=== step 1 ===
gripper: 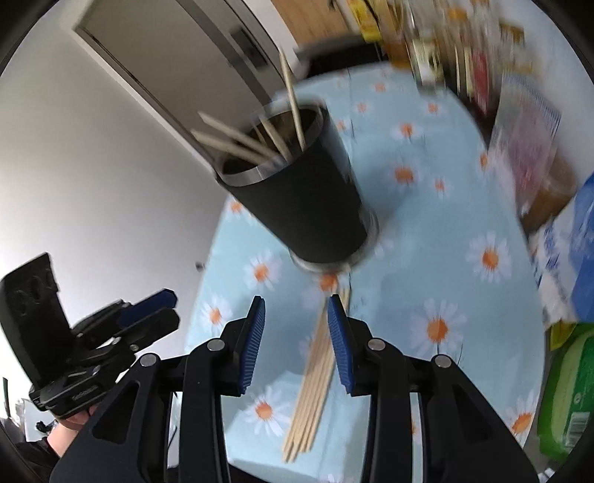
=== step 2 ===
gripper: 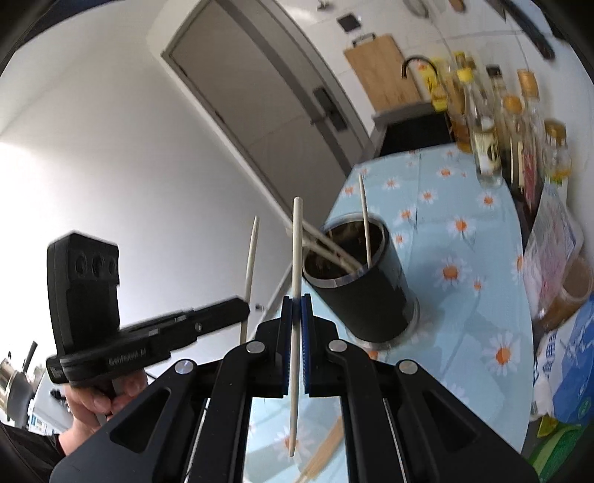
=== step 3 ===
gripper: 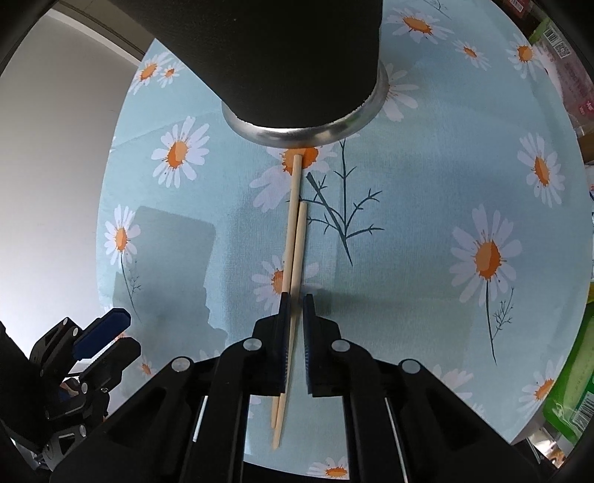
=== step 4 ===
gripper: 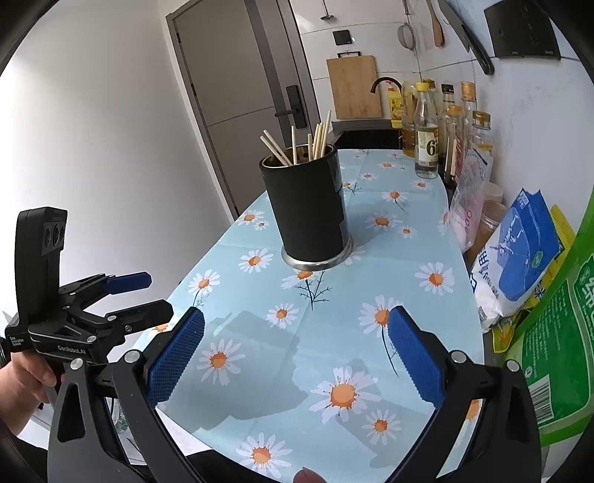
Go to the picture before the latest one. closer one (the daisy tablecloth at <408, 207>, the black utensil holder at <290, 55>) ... the black utensil holder
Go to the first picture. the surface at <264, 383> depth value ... 24.1 cm
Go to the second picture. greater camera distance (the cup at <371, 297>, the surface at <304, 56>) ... the surface at <304, 56>
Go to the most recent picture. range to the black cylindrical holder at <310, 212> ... 28.8 cm
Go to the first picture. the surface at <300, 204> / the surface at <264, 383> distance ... 21.4 cm
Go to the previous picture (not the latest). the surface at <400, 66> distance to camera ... 11.2 cm
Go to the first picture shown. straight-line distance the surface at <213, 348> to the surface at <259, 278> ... 24.8 cm
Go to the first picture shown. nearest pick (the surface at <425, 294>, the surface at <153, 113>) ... the surface at <425, 294>
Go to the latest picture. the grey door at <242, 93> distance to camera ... 120.9 cm
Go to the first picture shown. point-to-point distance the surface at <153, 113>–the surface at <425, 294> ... 176.0 cm
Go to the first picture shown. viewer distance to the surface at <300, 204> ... 17.5 cm
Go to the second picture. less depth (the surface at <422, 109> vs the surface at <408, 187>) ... the surface at <408, 187>
